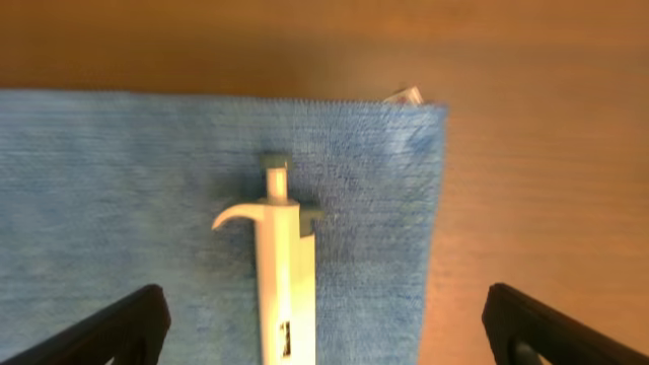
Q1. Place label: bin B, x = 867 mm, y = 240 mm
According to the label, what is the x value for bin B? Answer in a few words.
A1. 867 mm

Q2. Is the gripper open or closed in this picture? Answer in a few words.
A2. It is open.

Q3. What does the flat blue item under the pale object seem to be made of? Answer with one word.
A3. Fabric

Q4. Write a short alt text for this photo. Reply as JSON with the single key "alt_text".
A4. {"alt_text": "A pale, hammer-shaped object lying on a cloth on a brown surface, with two dark gripper tips at the edges of the view."}

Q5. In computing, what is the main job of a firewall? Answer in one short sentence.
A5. It monitors network traffic and blocks connections that aren't allowed.

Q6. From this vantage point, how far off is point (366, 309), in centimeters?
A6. ~19.1 centimeters

